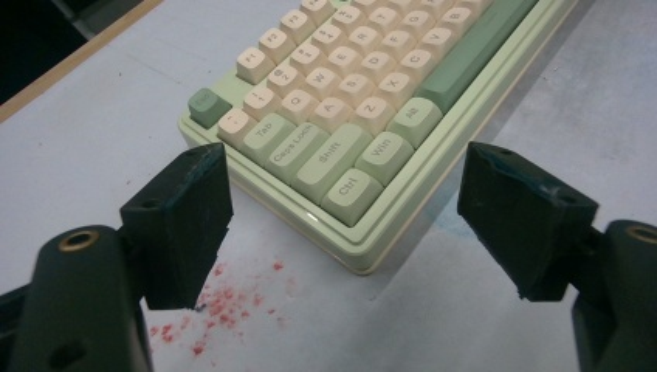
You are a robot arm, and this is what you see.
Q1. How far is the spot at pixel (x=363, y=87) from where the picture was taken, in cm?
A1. approximately 16.9 cm

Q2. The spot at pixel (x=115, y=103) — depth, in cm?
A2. approximately 28.5 cm

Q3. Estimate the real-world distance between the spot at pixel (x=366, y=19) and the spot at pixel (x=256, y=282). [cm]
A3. approximately 16.1 cm

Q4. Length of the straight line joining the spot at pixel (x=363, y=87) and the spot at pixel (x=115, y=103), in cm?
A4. approximately 23.2 cm

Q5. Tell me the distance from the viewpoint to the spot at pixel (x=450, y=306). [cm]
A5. approximately 13.3 cm

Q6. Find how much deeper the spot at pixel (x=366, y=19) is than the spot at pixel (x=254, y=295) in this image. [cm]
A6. approximately 4.3 cm

